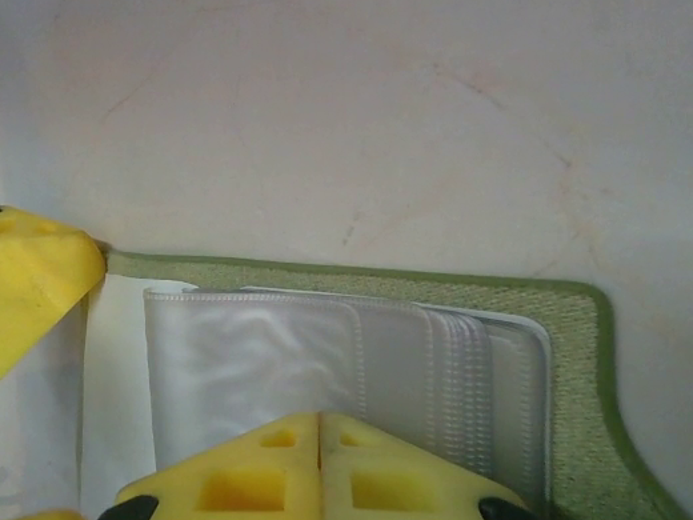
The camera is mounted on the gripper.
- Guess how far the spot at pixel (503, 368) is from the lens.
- 8.1 cm from the camera.
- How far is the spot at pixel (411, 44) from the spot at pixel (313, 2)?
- Somewhere around 2.4 cm.
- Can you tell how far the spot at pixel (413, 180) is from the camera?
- Estimated at 8.7 cm.
